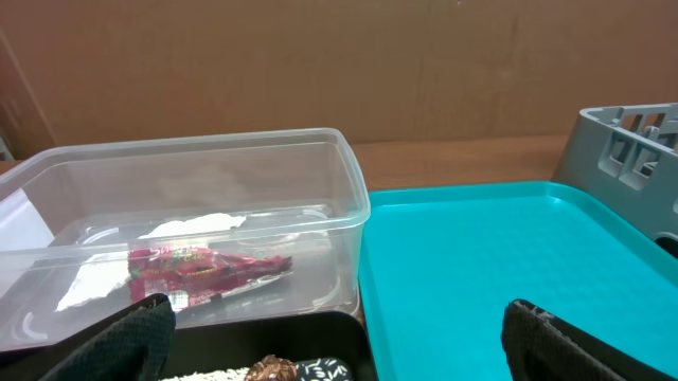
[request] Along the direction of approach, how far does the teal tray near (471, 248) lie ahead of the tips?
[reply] approx. 8.9 in
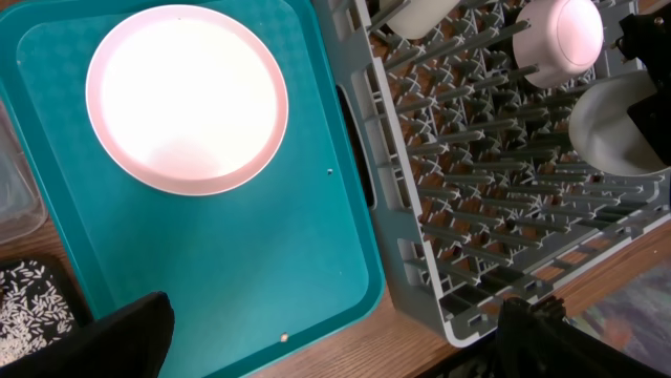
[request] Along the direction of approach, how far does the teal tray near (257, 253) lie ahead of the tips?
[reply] approx. 9.6 in
